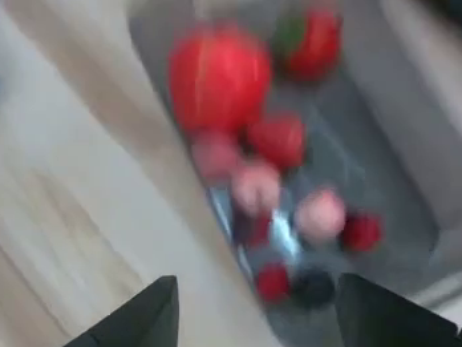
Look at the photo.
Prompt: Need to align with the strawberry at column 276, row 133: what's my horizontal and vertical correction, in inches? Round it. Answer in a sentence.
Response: To point right at the strawberry at column 276, row 133, I need to shift 1 inch right and 0 inches up.

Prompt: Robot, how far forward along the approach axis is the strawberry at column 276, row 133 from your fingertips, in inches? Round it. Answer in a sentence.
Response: In the pointing direction, the distance still to close between the jaws and the strawberry at column 276, row 133 is 6 inches.

